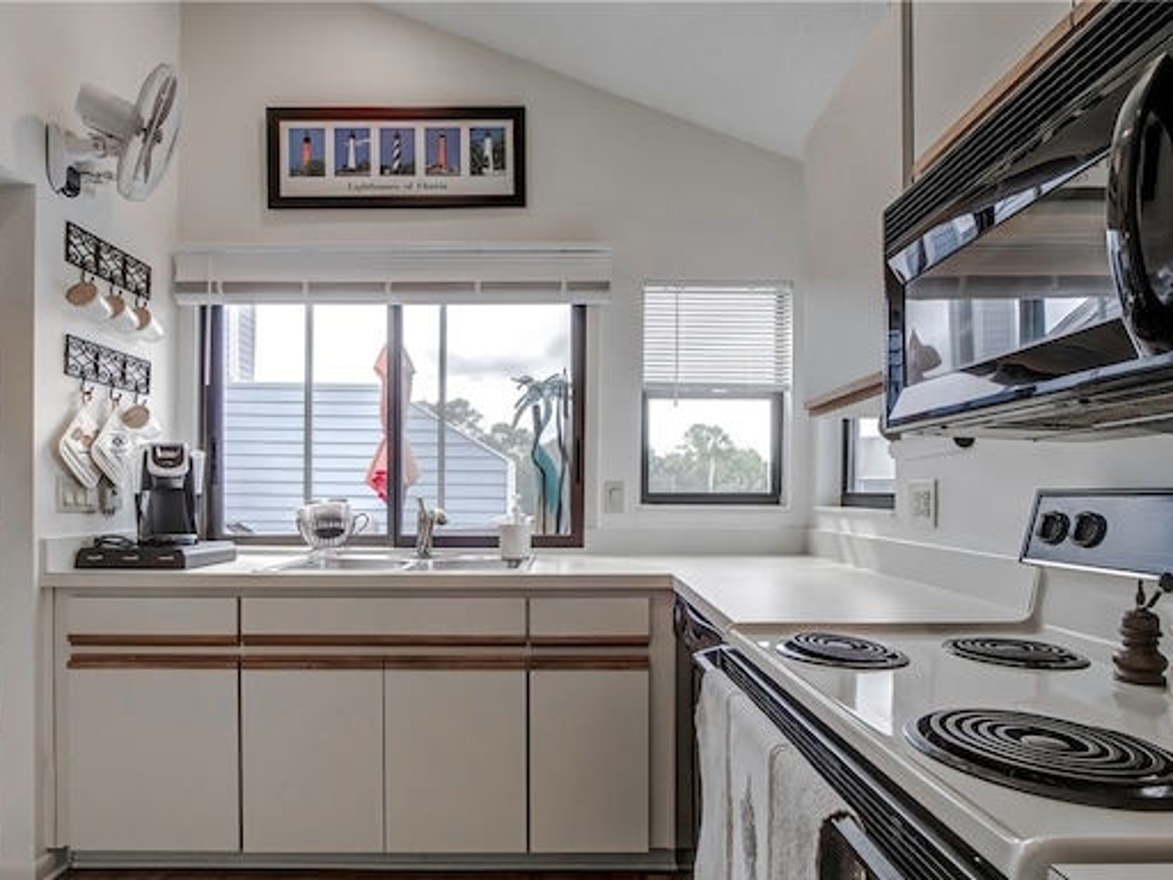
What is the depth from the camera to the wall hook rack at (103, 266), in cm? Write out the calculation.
Opposite edges: (64, 240), (152, 289)
Actual span across the line of sight ~ 31.5 cm
Span in the image = sqrt((152 - 64)**2 + (289 - 240)**2) = 101 px
Focal length ~ 700 px
Depth = focal length * actual span / span in the image = 700 * 31.5 / 101 = 218.3 cm
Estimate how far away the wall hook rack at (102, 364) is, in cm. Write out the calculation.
Opposite edges: (63, 353), (151, 382)
Actual span across the line of sight ~ 29.1 cm
Span in the image = sqrt((151 - 63)**2 + (382 - 353)**2) = 93 px
Depth = focal length * actual span / span in the image = 700 * 29.1 / 93 = 219.0 cm
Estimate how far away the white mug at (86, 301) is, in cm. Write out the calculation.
Opposite edges: (78, 279), (106, 320)
Actual span across the line of sight ~ 14.7 cm
Span in the image = sqrt((106 - 78)**2 + (320 - 279)**2) = 50 px
Depth = focal length * actual span / span in the image = 700 * 14.7 / 50 = 205.8 cm
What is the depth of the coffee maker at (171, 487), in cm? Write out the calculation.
Opposite edges: (170, 442), (166, 544)
Actual span across the line of sight ~ 31.7 cm
Span in the image = sqrt((170 - 166)**2 + (544 - 442)**2) = 102 px
Depth = focal length * actual span / span in the image = 700 * 31.7 / 102 = 217.5 cm
